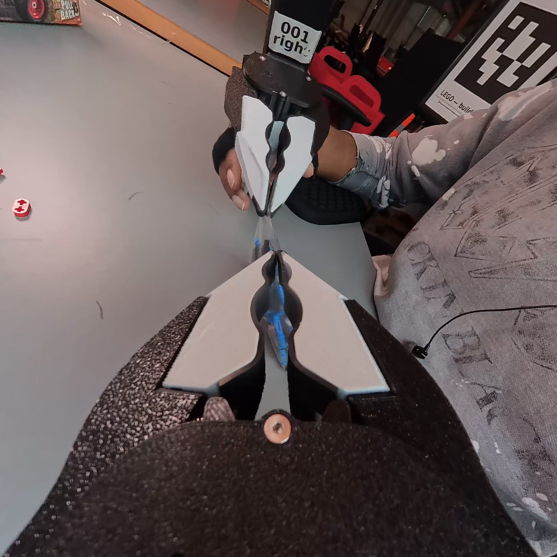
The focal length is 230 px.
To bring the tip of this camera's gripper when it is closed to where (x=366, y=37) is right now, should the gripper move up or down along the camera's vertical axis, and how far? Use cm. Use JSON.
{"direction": "up", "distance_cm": 396.6}

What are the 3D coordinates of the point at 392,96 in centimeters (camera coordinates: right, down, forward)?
(48.3, -76.9, 98.9)

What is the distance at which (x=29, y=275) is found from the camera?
0.509 feet

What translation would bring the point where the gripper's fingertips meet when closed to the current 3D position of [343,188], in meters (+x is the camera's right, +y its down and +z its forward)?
(0.112, -0.141, 0.251)

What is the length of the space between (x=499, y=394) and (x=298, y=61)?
33.9 cm

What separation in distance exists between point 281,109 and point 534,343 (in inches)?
11.24

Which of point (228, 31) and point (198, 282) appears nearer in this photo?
point (198, 282)

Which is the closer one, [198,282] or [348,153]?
[198,282]

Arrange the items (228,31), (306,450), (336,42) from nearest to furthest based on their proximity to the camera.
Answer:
(306,450) → (228,31) → (336,42)

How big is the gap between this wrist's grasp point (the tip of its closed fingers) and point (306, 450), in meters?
0.116

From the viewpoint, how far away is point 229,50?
0.538 metres

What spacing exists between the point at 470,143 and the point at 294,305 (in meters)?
0.384

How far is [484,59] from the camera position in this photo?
1.846 feet

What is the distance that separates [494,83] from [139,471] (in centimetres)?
88.6

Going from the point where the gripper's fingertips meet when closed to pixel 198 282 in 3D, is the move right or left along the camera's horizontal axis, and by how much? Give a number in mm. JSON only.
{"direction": "left", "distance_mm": 71}

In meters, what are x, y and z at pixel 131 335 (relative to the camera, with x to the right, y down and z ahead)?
(-0.102, 0.039, 0.162)

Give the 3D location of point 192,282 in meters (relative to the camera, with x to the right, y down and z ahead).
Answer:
(-0.075, 0.004, 0.205)

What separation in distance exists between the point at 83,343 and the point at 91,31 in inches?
20.39

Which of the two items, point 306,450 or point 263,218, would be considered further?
point 263,218

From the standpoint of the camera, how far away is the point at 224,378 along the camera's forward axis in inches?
2.60

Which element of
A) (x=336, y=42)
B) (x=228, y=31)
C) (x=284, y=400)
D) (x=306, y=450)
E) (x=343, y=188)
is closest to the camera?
(x=306, y=450)

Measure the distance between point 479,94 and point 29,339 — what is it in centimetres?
91.3

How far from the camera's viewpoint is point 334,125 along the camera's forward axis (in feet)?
3.013

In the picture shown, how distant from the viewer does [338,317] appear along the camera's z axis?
87 mm

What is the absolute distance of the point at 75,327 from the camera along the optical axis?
150 millimetres

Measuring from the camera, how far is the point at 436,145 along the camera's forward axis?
34.2cm

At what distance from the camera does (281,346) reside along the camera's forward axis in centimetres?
18.0
